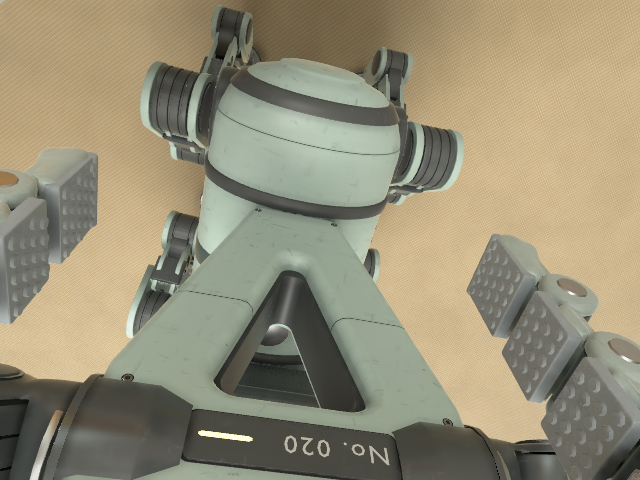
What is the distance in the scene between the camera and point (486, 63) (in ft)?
3.680

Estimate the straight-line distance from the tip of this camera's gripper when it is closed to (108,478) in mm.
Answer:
225

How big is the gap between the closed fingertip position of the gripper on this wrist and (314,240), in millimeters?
434

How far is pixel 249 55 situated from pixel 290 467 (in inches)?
33.01

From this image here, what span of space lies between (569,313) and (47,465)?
28.7 centimetres

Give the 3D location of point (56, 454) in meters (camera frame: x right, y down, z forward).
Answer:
(-0.149, 0.122, 0.281)

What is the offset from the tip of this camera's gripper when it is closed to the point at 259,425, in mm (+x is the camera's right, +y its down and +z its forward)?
(-35, 130, 187)

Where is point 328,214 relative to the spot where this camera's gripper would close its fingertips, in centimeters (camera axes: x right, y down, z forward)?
(1.7, -2.9, 48.9)

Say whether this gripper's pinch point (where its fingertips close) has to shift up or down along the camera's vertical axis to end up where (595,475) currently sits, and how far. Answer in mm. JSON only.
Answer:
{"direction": "down", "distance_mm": 50}

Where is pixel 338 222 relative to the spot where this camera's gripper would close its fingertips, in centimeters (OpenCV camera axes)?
(3.1, -1.9, 50.5)

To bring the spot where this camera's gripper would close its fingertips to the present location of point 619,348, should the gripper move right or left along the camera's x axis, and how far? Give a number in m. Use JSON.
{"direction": "right", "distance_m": 0.072}

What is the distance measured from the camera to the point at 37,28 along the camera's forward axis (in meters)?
1.051

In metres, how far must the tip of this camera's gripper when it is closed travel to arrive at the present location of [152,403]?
0.227

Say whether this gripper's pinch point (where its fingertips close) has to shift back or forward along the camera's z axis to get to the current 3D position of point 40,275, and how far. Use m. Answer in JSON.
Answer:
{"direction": "back", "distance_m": 0.036}

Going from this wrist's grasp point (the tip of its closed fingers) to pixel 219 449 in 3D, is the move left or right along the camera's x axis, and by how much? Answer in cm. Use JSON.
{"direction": "left", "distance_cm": 5.7}

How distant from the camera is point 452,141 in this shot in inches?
27.87

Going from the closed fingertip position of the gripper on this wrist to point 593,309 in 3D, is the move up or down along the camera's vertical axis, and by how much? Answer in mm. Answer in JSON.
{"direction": "down", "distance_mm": 21}

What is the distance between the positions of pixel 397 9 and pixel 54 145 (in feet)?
2.785

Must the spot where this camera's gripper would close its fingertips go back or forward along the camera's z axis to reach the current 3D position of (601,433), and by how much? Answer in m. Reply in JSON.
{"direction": "back", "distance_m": 0.053}

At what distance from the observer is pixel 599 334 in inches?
4.45
